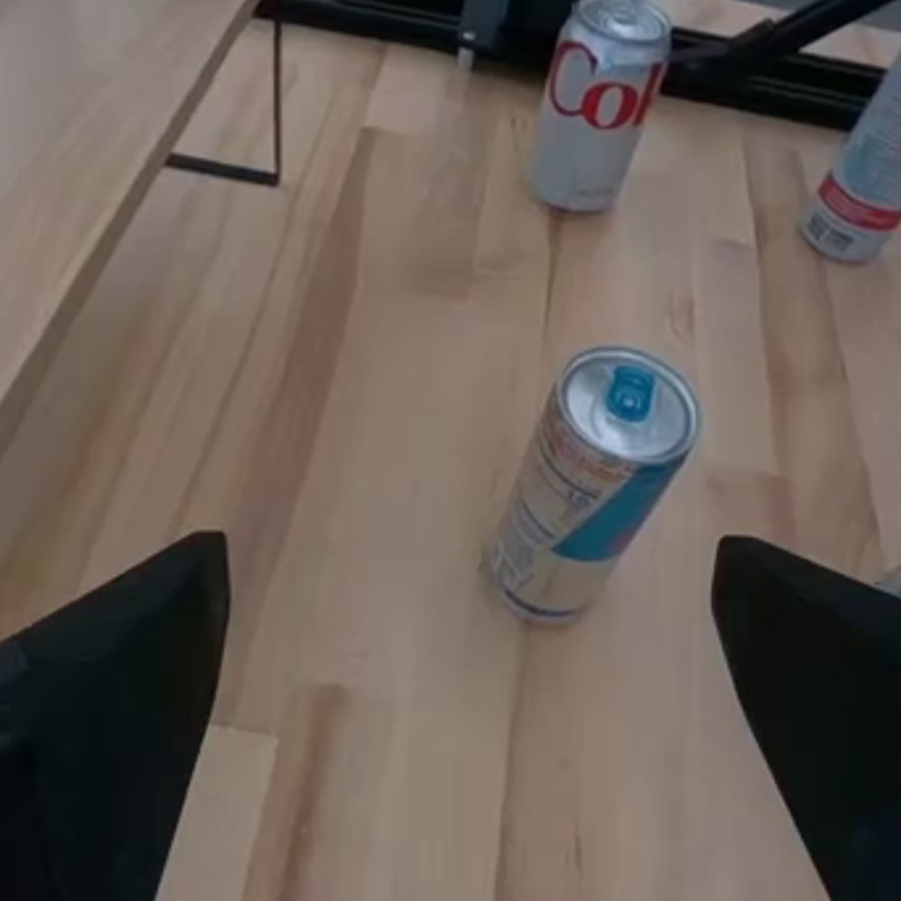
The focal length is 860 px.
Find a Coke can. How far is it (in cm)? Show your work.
Pixel: (612, 43)
Endpoints: (546, 85), (643, 117)
Span in pixels = √((643 − 546)² + (117 − 85)²) = 102 px
True span ≈ 6.1 cm
Distance from the camera = focal length × true span / span in pixels = 860 × 6.1 / 102 = 51.4 cm
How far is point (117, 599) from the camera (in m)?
0.084
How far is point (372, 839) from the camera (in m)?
0.329
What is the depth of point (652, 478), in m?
0.293
